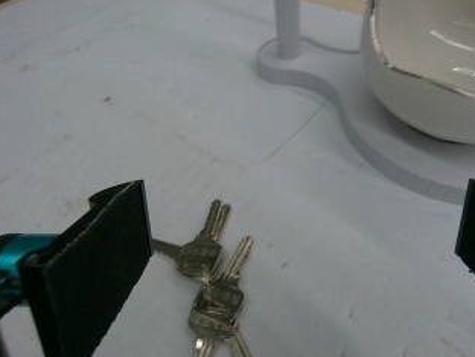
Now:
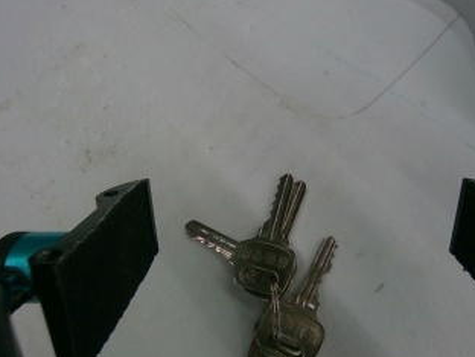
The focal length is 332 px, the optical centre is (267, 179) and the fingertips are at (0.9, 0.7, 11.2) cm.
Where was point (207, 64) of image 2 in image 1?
[162, 140]
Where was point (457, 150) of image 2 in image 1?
[332, 175]
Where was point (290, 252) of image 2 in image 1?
[218, 246]
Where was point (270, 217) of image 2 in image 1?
[205, 227]
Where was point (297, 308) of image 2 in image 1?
[223, 282]
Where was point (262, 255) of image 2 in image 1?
[198, 251]
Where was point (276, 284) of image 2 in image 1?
[207, 267]
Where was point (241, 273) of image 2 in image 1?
[183, 265]
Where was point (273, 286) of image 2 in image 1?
[205, 268]
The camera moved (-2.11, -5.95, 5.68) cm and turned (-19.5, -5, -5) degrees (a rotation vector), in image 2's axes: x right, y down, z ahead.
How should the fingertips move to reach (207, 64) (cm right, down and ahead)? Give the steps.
Match in image 1: (162, 140)
Lens distortion: small
With the camera's turn undone = (162, 140) rotated by (19.5, 5, 5) degrees = (193, 9)
Shift in y = 9 - 64 = -55 px
Pixels from centre = 9 - 179 = -170 px
Depth = (focal length · move down - pixels from centre · move ahead) / shift = (332 · (-5.95) - (-170) · 5.68) / (-55) = (-1975.4 - (-965.6)) / (-55) = -1009.8 / (-55) = 18.4 cm
Right of the camera = (x - centre x) · depth / focal length = (207 - 267) · 18.4 / 332 = -3.3 cm
Down from the camera = (y - centre y) · depth / focal length = (64 - 179) · 18.4 / 332 = -6.4 cm
Offset = (right, down, depth) - fingertips = (-3.3, -6.4, 18.4) - (0.9, 0.7, 11.2) = (-4.2, -7.1, 7.2) cm
Between the fingers? no
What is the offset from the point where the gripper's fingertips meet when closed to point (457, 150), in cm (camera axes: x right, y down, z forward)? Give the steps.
Match in image 1: (332, 175)
Lens distortion: small
With the camera's turn undone = (332, 175) rotated by (19.5, 5, 5) degrees = (373, 63)
Shift in y = 63 - 150 = -87 px
Pixels from centre = 63 - 179 = -116 px
Depth = (focal length · move down - pixels from centre · move ahead) / shift = (332 · (-5.95) - (-116) · 5.68) / (-87) = (-1975.4 - (-658.88)) / (-87) = -1316.52 / (-87) = 15.1 cm
Right of the camera = (x - centre x) · depth / focal length = (457 - 267) · 15.1 / 332 = 8.6 cm
Down from the camera = (y - centre y) · depth / focal length = (150 - 179) · 15.1 / 332 = -1.3 cm
Offset = (right, down, depth) - fingertips = (8.6, -1.3, 15.1) - (0.9, 0.7, 11.2) = (7.7, -2.0, 3.9) cm
Between the fingers? no
